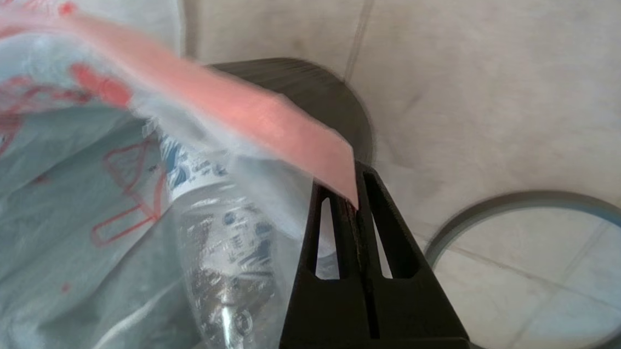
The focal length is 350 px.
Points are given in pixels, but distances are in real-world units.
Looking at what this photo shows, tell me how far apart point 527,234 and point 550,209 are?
0.04 m

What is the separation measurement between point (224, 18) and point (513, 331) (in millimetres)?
518

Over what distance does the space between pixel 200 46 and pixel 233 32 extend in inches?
1.84

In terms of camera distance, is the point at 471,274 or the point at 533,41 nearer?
the point at 533,41

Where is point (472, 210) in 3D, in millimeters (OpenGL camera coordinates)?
(183, -41, -394)

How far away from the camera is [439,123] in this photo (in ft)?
1.20

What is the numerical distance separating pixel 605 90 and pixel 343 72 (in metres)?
0.24

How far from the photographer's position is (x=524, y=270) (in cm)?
40.4

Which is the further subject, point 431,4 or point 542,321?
point 542,321

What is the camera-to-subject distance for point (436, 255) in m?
0.43

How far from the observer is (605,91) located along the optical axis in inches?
12.14

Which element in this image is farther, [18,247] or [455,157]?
[455,157]

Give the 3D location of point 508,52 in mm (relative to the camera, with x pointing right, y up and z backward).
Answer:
(181, 111, -320)

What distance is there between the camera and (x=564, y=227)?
1.217 feet

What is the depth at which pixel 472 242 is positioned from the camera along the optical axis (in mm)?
411

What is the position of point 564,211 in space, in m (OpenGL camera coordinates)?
(0.269, -0.039, -0.364)

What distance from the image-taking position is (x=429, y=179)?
394 mm

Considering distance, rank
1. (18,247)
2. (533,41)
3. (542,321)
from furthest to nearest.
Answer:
(542,321), (533,41), (18,247)

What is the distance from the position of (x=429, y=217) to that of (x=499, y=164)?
0.10 metres

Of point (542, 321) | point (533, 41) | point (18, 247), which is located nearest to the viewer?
point (18, 247)

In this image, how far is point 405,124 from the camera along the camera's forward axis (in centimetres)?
37.7

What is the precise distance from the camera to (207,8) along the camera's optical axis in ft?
1.31

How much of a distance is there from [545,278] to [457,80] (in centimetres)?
25.7
